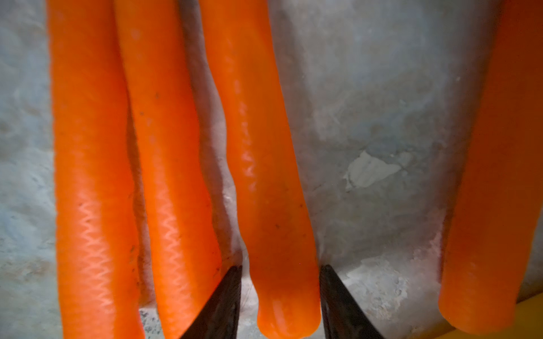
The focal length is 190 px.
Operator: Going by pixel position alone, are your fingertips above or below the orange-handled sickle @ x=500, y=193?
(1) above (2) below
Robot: (2) below
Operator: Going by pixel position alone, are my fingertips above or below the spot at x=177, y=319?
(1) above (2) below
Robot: (1) above
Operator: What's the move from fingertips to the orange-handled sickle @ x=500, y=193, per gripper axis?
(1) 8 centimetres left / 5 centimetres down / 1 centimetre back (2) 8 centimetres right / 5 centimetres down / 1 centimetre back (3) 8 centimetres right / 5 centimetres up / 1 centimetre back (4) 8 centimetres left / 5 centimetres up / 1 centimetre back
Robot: (3) 8 centimetres right / 5 centimetres up / 1 centimetre back
